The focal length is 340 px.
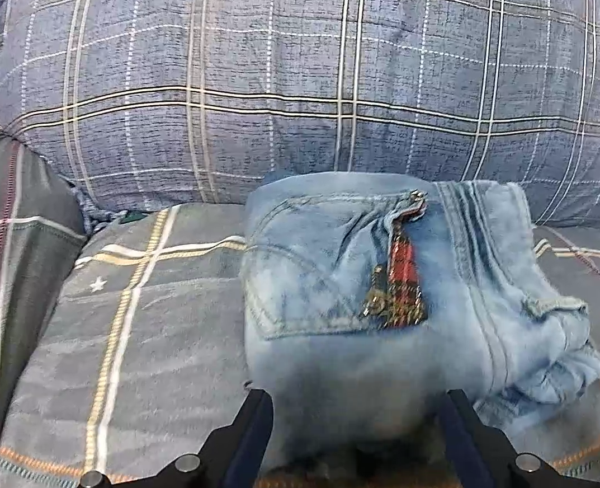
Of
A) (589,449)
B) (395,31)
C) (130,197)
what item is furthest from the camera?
(130,197)

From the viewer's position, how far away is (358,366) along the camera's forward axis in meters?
0.146

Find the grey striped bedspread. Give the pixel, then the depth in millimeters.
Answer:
[144,327], 234 millimeters

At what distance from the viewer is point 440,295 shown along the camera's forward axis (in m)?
0.169

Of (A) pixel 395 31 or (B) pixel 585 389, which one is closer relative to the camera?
(B) pixel 585 389

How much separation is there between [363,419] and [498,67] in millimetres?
375

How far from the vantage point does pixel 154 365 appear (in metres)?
0.207

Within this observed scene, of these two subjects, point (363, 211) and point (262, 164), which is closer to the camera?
point (363, 211)

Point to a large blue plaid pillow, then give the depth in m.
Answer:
(334, 69), 0.305 m

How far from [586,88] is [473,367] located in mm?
429

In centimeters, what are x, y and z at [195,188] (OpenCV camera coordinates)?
(-11.1, -6.1, 35.0)

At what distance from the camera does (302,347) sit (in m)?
0.159

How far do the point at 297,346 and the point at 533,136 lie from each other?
370mm

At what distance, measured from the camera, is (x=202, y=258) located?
0.291 m

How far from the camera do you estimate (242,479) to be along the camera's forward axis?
0.073m

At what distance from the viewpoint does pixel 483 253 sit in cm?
21.1

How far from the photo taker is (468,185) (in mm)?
252

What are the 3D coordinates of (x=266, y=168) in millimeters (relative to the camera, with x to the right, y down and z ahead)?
(-35, -77, 344)

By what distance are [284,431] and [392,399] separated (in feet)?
0.176
